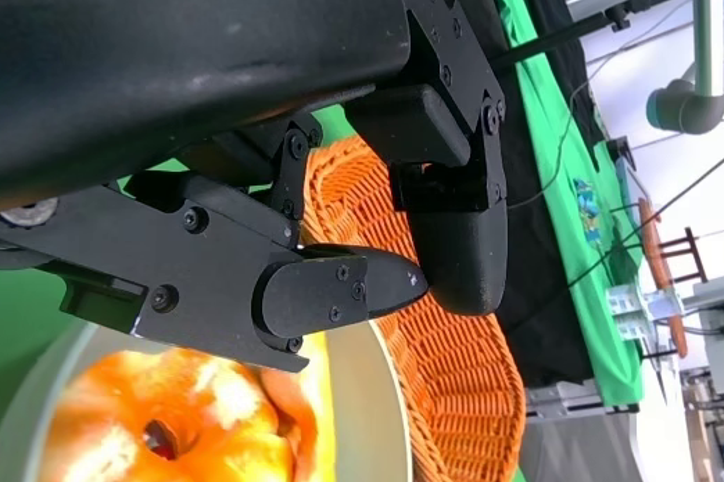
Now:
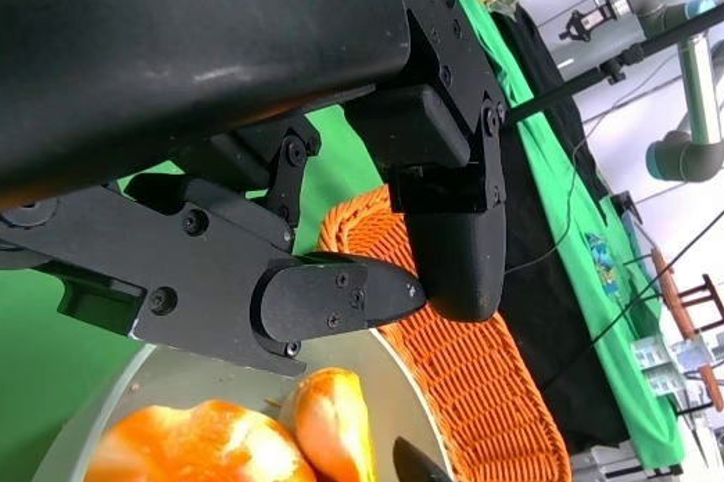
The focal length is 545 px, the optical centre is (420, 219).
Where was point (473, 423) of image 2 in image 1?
[439, 359]
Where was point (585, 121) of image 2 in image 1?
[590, 61]
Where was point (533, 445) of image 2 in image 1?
[493, 383]
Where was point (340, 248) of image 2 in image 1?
[313, 198]
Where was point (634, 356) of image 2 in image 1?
[607, 302]
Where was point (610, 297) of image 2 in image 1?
[591, 243]
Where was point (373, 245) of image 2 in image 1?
[349, 190]
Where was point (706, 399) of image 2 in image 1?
[673, 345]
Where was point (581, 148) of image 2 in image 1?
[581, 92]
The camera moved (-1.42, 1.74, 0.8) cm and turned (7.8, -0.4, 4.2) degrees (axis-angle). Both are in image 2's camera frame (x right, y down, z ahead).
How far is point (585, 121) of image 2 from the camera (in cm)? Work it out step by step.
In image 1: (590, 61)
Lens distortion: small
With the camera's turn undone = (590, 61) rotated by (-7.8, 0.4, -4.2) degrees = (580, 127)
Shift in y = 127 - 121 = 6 px, too small to triangulate
Estimated depth ~ 197.3 cm
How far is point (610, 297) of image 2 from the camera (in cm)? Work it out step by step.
In image 1: (591, 243)
Lens distortion: small
With the camera's turn undone = (591, 243) rotated by (-7.8, 0.4, -4.2) degrees = (602, 305)
Shift in x = 602 - 610 = -8 px, too small to triangulate
Estimated depth ~ 99.2 cm
